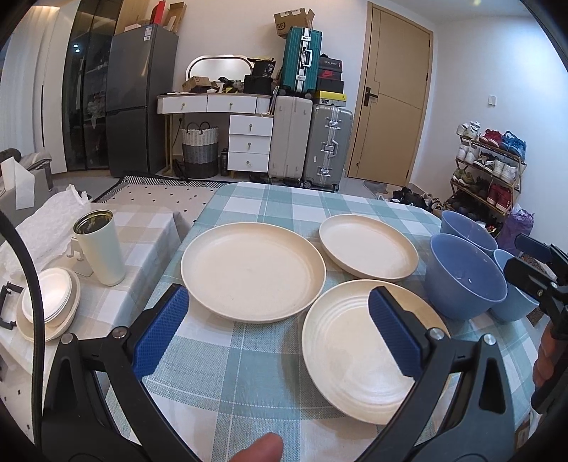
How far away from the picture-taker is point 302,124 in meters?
1.917

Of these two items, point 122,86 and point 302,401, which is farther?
point 122,86

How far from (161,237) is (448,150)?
311.5 cm

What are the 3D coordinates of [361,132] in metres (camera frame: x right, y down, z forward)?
(1.075, -1.169, 2.521)

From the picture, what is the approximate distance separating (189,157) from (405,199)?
2.385 metres

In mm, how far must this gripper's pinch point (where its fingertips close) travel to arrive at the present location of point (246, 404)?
154

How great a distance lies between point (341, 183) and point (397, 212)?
2.101m

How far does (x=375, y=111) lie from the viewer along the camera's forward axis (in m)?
2.346

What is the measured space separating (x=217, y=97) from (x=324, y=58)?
117.4cm

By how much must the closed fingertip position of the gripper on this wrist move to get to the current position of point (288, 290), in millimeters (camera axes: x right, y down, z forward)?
(14, 65, 178)

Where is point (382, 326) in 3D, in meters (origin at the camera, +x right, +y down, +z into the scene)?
(0.048, 0.047, 0.084)

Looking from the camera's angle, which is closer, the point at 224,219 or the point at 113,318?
the point at 113,318

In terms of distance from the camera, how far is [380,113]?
2353 mm

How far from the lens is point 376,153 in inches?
104.02

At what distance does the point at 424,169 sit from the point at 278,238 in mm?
3175

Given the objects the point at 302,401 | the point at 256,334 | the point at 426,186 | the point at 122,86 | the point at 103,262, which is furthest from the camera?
the point at 426,186

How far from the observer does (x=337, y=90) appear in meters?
1.873

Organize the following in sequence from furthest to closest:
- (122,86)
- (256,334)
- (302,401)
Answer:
(122,86) → (256,334) → (302,401)

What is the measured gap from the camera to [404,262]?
0.390 meters

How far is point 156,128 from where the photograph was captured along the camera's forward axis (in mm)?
1842

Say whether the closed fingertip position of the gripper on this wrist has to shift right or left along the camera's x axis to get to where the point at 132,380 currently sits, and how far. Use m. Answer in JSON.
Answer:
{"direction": "left", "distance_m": 0.041}

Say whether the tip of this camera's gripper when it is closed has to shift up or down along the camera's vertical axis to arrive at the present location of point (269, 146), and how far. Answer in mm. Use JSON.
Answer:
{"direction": "up", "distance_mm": 770}

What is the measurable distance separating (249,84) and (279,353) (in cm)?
217.9

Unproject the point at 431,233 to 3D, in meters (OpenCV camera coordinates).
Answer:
(0.455, 0.032, 0.530)

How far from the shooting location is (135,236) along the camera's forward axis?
526mm

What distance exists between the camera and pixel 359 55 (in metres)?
1.963

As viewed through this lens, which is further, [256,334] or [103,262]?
[103,262]
